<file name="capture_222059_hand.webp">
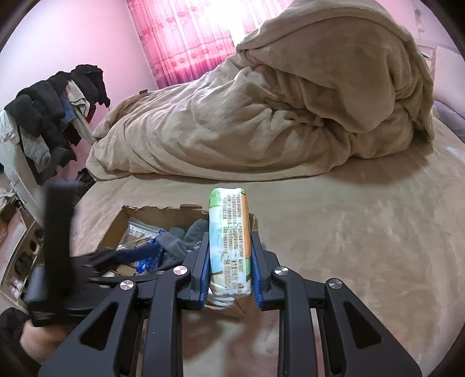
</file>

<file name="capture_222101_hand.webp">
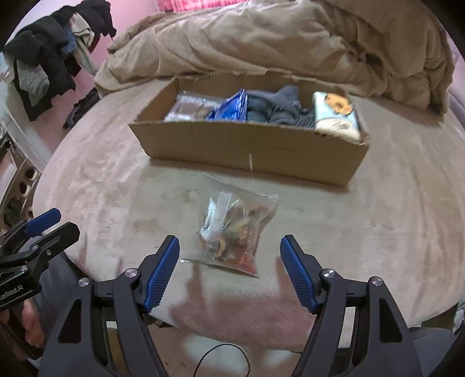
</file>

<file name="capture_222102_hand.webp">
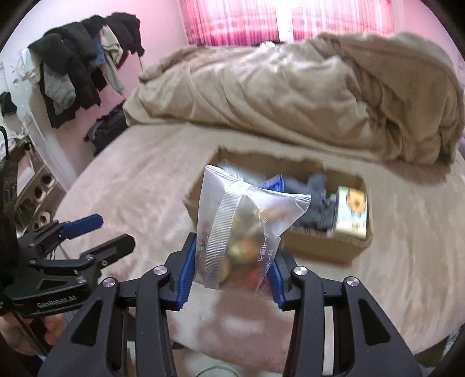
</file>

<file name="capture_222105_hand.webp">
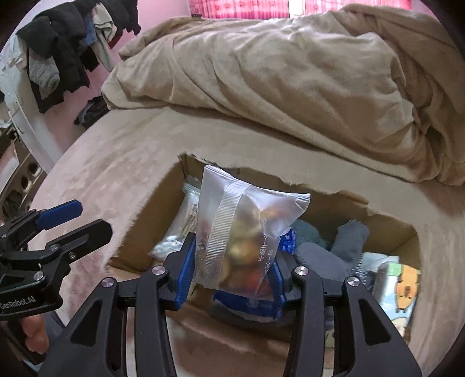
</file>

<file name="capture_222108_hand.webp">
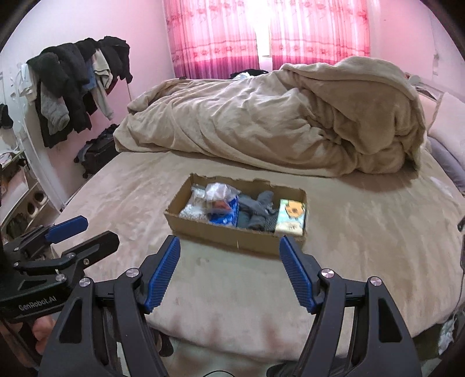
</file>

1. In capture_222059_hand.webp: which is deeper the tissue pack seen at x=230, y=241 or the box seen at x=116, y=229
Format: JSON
{"value": "box"}
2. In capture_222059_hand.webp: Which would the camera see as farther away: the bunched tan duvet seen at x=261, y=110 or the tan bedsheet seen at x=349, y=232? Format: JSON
{"value": "bunched tan duvet"}
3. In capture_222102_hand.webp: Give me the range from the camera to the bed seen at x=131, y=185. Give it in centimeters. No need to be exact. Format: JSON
{"value_cm": 37}
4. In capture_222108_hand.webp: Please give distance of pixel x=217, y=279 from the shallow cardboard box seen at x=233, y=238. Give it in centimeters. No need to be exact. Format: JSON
{"value_cm": 8}
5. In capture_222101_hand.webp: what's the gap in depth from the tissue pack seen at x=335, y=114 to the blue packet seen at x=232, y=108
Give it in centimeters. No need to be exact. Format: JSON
{"value_cm": 4}
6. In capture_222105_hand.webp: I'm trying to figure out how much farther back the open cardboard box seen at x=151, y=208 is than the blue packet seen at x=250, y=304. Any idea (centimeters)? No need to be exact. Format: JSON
{"value_cm": 4}
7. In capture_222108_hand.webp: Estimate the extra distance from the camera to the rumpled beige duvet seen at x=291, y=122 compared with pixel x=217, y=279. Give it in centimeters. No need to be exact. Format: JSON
{"value_cm": 14}
